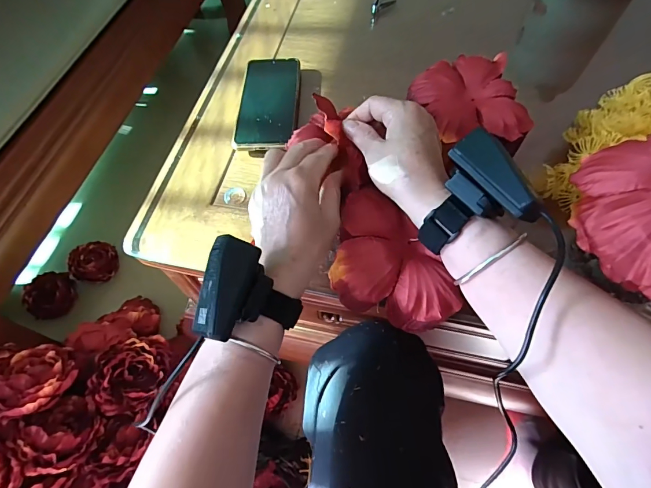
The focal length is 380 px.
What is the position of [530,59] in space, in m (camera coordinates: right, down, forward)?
(0.385, -0.348, 0.718)

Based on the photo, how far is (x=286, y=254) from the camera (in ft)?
0.98

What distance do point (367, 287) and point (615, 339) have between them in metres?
0.16

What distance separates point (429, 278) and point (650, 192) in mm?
148

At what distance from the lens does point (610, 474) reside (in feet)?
0.72

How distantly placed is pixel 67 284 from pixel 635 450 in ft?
3.43

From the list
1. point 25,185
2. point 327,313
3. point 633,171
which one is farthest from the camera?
point 25,185

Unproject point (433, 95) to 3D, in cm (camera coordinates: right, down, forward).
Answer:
(10.8, -14.9, 38.0)

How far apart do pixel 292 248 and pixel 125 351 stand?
1.427 feet

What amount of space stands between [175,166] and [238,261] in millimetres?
247

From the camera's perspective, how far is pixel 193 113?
0.50 metres

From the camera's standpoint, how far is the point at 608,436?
0.22 m

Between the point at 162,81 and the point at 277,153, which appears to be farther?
the point at 162,81

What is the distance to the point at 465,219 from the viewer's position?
10.47 inches

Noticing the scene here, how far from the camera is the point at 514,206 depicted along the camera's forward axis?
0.788 ft

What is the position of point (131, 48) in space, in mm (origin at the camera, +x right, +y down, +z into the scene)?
(-436, -439, 835)

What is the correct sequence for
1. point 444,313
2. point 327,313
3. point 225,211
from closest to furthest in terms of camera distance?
point 444,313
point 225,211
point 327,313

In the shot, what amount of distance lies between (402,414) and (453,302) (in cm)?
12.6

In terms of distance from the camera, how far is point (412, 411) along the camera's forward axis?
364 mm

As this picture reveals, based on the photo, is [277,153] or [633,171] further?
[277,153]

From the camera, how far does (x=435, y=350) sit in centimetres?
50.9

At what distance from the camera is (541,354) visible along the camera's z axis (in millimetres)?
244

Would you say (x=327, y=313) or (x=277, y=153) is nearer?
(x=277, y=153)
